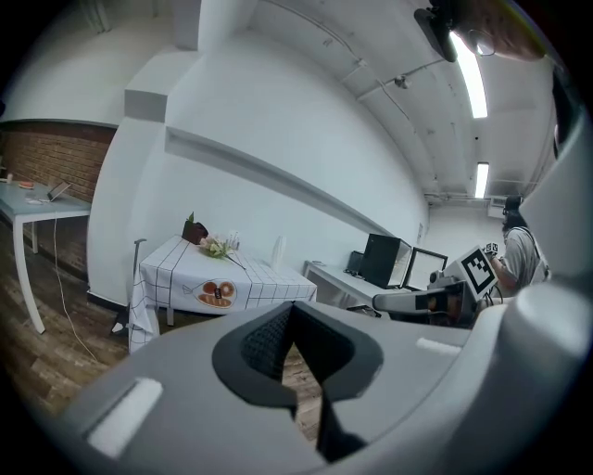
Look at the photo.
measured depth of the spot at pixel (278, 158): 106.0 centimetres.
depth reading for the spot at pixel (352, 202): 152.8 centimetres.
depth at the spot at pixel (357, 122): 145.8 centimetres.
